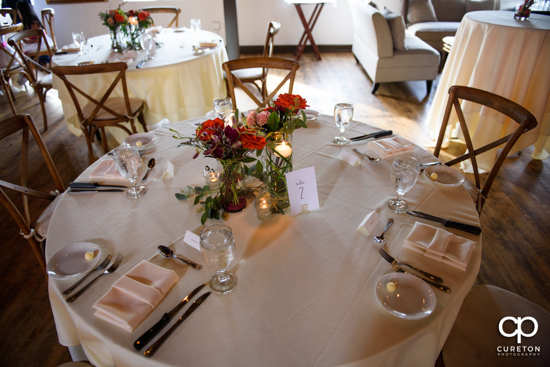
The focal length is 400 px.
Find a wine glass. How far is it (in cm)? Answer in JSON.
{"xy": [219, 255], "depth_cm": 91.4}
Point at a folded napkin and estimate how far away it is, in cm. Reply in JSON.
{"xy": [134, 295], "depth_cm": 94.0}
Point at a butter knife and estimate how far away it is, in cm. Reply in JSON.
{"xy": [448, 222], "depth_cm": 113.5}
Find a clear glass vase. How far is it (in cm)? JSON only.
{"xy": [278, 167], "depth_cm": 118.8}
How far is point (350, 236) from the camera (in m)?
1.113
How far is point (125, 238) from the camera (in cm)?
113.4
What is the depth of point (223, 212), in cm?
120.3
